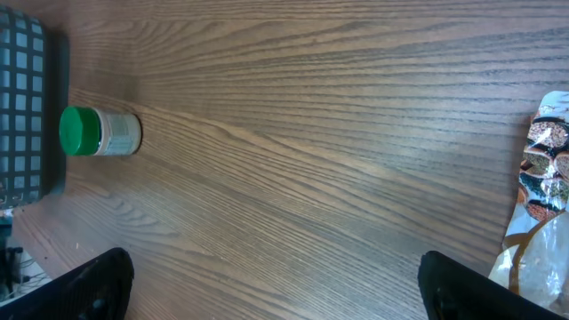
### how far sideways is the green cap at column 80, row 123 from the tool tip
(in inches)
10.2 in to the left

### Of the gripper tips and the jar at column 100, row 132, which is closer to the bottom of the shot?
The gripper tips

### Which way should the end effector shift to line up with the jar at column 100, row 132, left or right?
Left

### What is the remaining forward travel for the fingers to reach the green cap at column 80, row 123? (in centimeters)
~27.7 cm

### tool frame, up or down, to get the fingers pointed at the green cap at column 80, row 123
Down

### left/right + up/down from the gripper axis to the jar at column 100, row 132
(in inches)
9.5 in to the left; 2.1 in down

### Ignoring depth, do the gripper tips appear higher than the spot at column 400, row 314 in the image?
Yes

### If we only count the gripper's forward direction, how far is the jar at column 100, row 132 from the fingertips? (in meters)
~0.284 m

